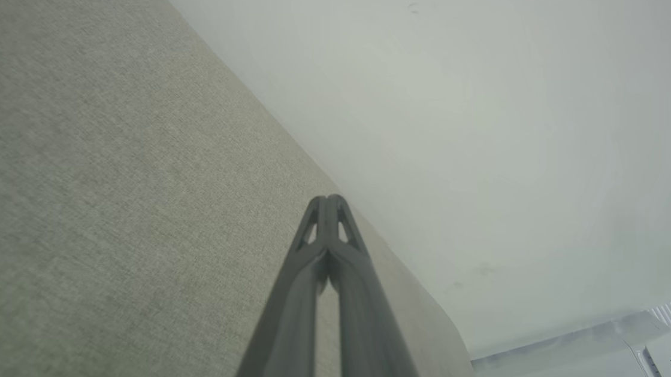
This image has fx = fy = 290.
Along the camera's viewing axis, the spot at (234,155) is 279 millimeters out.
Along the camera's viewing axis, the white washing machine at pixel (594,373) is 932 millimeters out.
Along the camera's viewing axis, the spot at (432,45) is 515 millimeters out.
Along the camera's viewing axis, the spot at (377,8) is 484 millimeters out.
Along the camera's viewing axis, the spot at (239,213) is 246 millimeters out.
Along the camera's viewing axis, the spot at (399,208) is 731 millimeters out.
